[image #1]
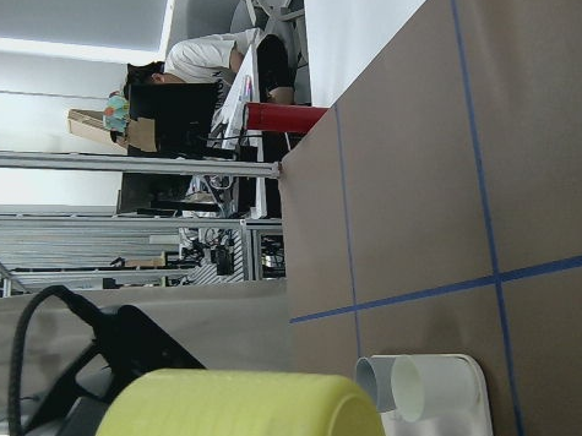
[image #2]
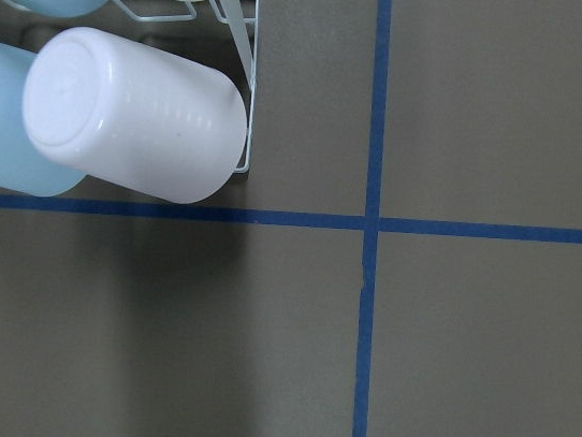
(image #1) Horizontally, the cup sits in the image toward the right.
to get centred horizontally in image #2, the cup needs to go right.
